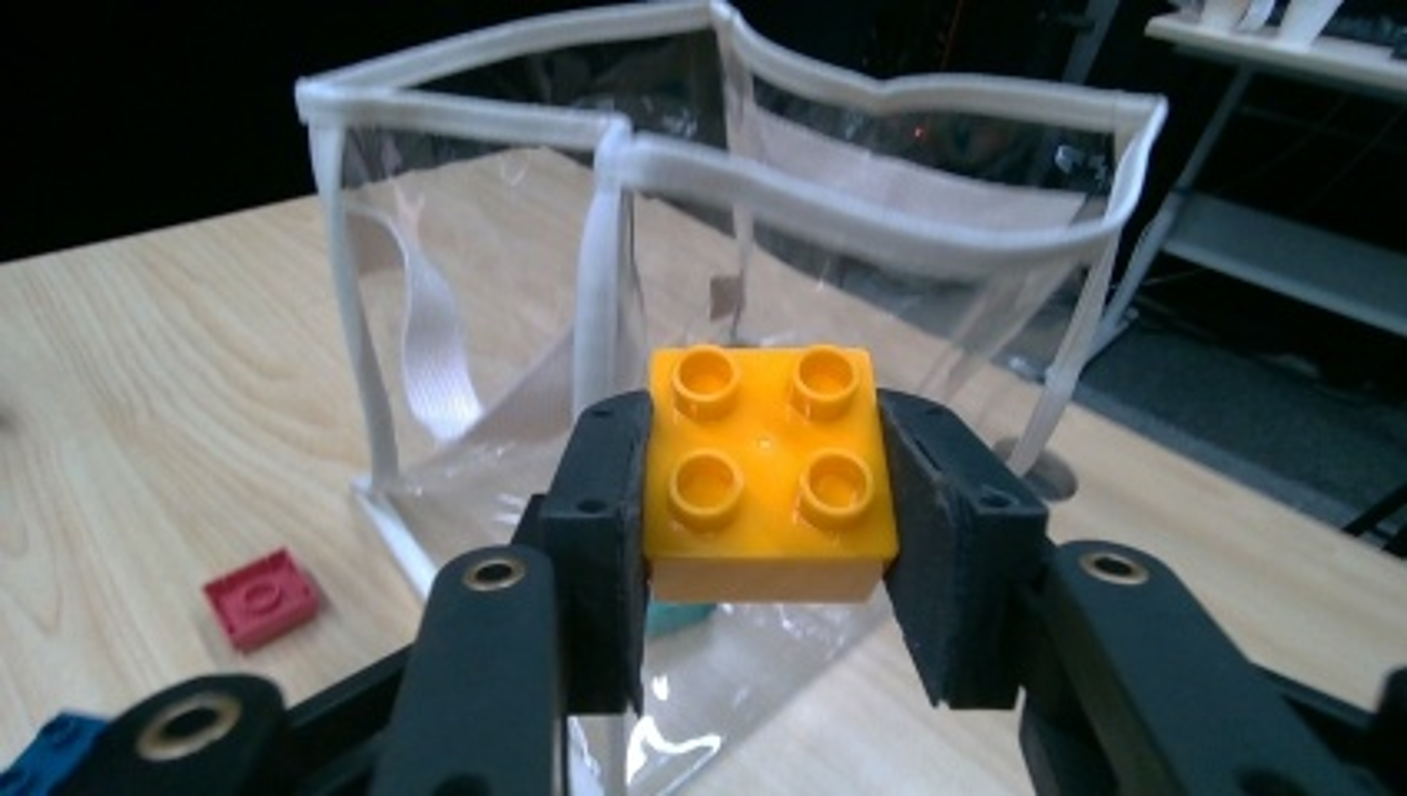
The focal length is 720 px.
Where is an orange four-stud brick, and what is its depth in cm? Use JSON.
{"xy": [764, 469], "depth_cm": 9.7}
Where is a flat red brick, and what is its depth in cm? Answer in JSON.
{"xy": [263, 595], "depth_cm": 28.0}
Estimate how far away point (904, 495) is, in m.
0.09
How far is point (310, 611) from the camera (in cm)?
27.8
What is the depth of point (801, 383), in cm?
9.9
